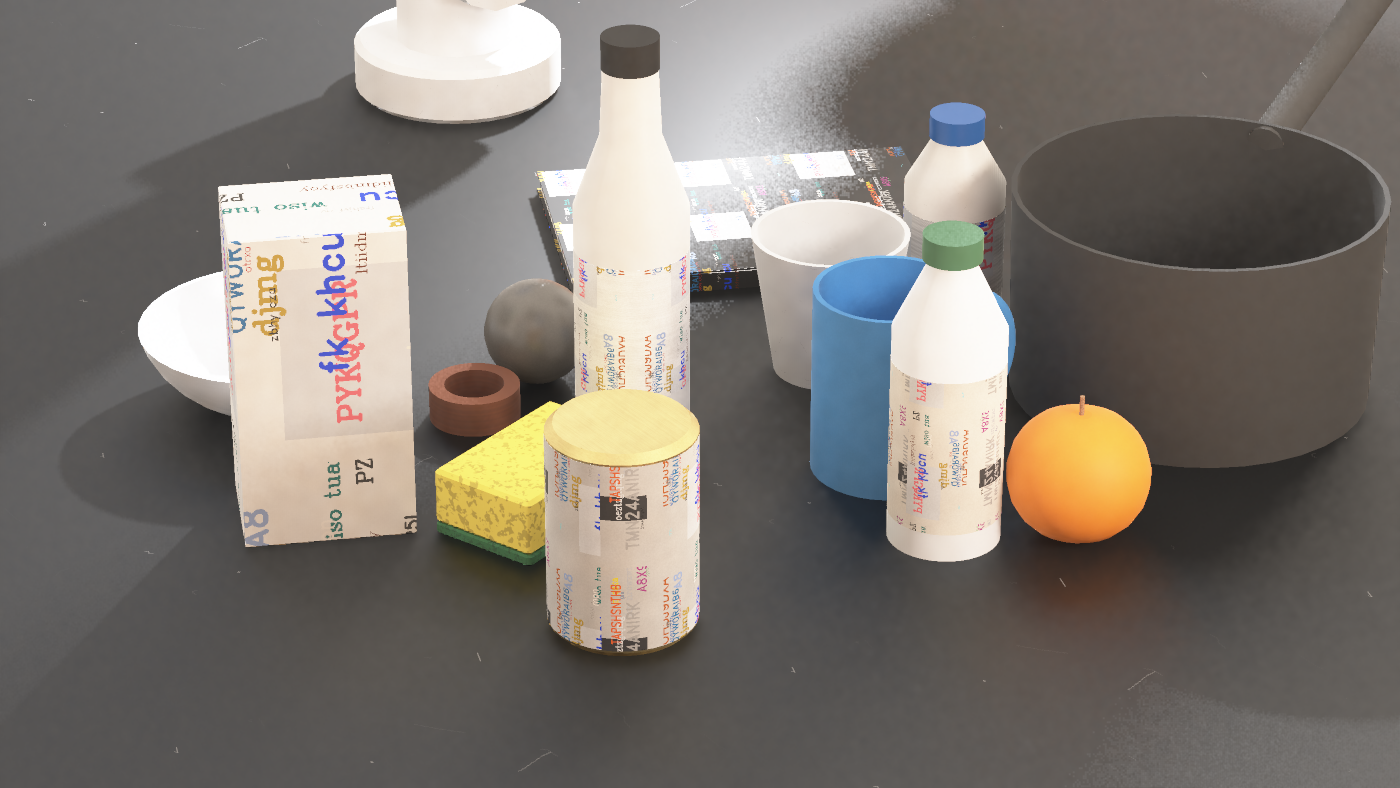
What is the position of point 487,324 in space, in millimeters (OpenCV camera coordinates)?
(-114, -37, 2151)

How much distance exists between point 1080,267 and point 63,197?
0.660 metres

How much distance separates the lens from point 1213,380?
2061 mm

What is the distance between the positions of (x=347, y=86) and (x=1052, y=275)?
2.040 ft

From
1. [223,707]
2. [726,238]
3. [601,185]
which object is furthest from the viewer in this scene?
[726,238]

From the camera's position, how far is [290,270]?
1.943m

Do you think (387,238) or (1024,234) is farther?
(1024,234)

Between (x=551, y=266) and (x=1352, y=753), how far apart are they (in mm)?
644

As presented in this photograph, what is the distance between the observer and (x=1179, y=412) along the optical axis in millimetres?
2071

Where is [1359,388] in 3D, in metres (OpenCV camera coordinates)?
(0.349, -0.003, 2.119)

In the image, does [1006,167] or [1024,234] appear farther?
[1006,167]

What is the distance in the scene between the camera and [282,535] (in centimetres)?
201.0

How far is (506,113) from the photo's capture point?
2482mm

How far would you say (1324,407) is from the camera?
6.870 ft

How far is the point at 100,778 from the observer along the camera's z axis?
182.2cm

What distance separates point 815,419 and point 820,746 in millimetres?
263

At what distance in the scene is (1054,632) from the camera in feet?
6.359
